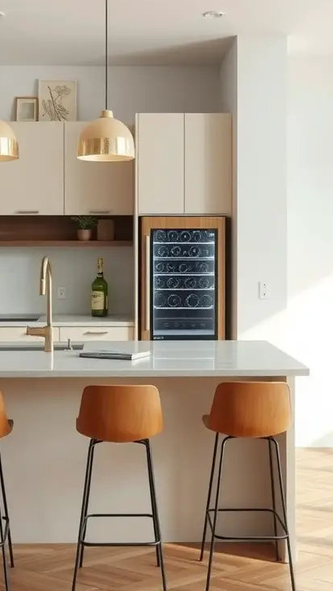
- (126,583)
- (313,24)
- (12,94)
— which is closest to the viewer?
(126,583)

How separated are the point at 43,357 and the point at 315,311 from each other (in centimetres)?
284

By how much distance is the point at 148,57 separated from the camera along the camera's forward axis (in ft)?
20.2

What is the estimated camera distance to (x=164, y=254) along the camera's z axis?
5.89m

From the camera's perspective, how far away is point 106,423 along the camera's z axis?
353 centimetres

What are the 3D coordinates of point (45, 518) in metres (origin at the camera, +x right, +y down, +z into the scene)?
(-0.58, 1.08, 4.16)

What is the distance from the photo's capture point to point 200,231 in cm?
588

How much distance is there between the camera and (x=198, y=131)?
5837 mm

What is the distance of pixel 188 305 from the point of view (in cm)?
586

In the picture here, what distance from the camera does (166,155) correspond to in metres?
5.85

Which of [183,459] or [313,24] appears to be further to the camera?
[313,24]

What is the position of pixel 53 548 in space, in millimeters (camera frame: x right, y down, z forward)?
(-540, 1210, 4127)

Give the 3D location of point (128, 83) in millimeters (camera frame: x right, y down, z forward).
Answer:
(-290, -1627, 6443)

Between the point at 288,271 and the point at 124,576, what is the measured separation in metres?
3.10

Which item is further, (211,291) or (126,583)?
(211,291)

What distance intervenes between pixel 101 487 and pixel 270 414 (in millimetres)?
1024

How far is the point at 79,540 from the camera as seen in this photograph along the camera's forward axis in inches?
142

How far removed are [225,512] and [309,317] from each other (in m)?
2.44

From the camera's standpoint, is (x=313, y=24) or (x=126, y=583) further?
(x=313, y=24)

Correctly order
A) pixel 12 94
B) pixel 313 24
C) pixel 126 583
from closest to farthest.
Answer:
pixel 126 583
pixel 313 24
pixel 12 94

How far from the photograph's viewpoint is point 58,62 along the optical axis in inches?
249

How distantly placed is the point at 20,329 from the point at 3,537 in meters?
2.37

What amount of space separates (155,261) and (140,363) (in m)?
2.13
